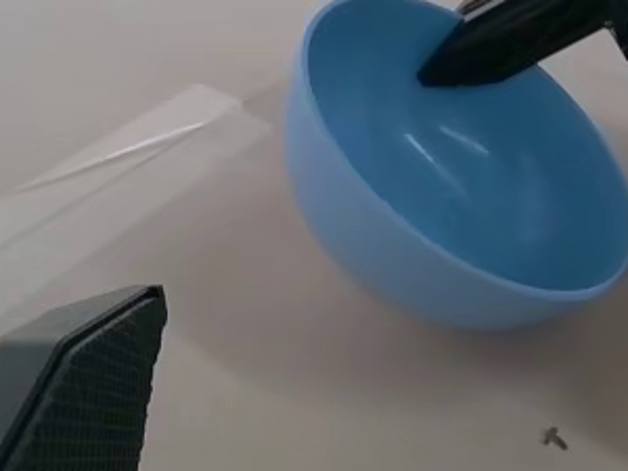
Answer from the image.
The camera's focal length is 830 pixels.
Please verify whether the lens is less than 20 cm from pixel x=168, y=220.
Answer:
No.
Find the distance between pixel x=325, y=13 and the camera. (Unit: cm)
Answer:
About 27.7 cm from the camera.
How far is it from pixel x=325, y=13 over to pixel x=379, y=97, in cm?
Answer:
roughly 5.0 cm
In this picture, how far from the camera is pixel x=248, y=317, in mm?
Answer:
299 mm from the camera.
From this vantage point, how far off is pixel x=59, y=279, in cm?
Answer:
I'd estimate 32.2 cm.
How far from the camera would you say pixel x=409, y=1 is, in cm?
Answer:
Roughly 30.4 cm.
